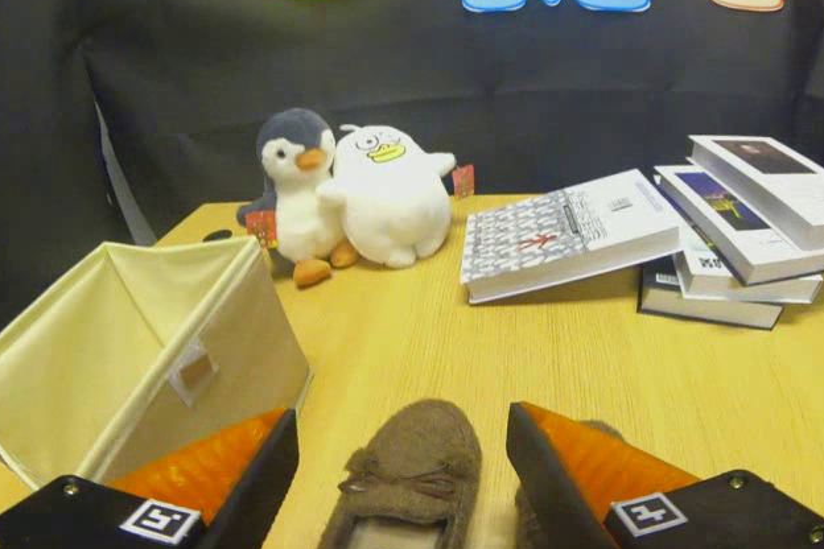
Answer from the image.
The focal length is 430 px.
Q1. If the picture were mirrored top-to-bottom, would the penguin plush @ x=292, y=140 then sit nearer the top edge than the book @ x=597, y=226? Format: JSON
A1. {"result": "no"}

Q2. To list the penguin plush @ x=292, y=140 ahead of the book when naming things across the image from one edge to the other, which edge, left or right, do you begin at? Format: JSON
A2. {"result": "left"}

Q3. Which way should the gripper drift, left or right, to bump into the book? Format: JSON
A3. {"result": "right"}

